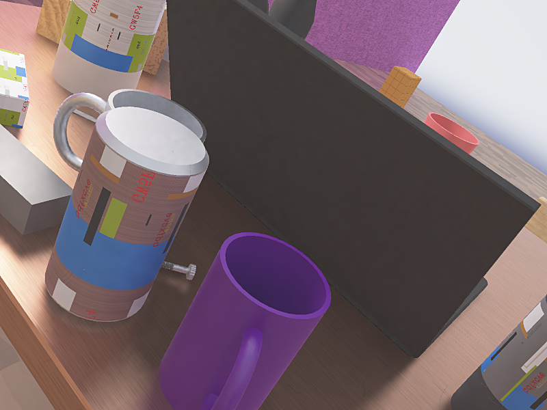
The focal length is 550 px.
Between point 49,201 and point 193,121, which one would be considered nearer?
point 49,201

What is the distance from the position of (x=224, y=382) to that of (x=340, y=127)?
0.18 metres

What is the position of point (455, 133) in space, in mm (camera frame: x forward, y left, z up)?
(795, -263, 103)

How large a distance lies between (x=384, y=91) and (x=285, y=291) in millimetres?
2687

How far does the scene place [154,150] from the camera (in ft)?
0.96

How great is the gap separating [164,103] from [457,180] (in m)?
0.23

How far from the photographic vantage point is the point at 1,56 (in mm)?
502

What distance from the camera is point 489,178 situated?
309 millimetres

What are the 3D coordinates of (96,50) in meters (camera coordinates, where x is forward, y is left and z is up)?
(0.546, 0.176, 0.154)

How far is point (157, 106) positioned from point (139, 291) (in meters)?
0.16

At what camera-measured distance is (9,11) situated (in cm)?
66.5

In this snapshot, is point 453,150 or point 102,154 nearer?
point 102,154

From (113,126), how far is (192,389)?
0.495 feet

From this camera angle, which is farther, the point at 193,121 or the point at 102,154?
the point at 193,121

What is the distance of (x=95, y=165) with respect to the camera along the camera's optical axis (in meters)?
0.29

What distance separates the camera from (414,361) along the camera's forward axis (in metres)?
0.46

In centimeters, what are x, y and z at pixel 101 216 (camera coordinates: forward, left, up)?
(29.9, 9.4, -0.7)

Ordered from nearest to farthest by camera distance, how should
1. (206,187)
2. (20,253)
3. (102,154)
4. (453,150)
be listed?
1. (102,154)
2. (453,150)
3. (20,253)
4. (206,187)

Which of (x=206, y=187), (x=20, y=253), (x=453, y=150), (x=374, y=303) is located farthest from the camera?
(x=206, y=187)

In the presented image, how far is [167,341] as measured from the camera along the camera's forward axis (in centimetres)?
35.5

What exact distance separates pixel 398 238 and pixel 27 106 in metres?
0.33

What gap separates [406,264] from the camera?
1.317 ft

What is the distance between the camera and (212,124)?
503 millimetres
